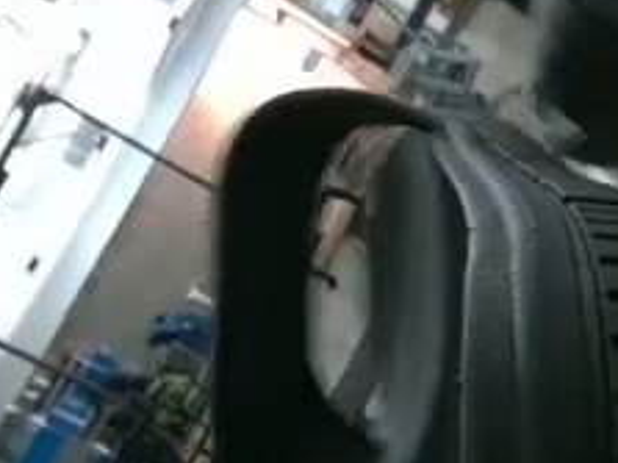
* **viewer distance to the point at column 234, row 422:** 150 millimetres
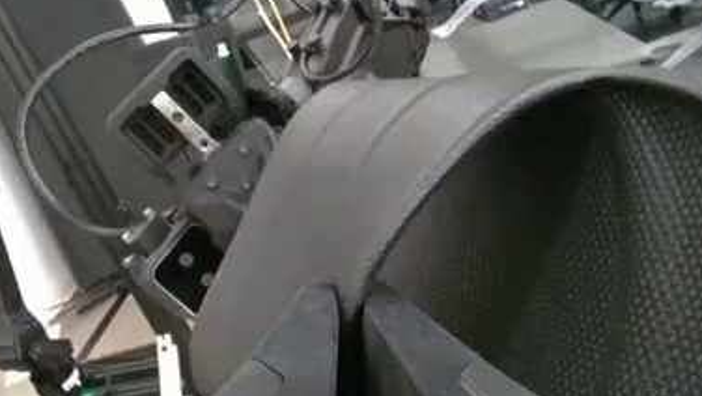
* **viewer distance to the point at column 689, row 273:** 125 millimetres
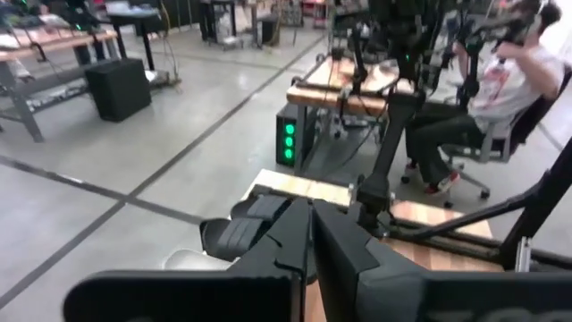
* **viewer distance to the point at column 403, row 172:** 2547 millimetres
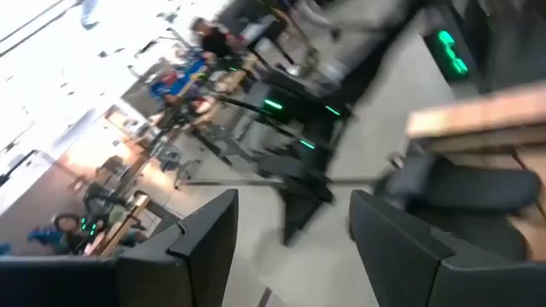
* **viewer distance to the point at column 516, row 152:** 561 millimetres
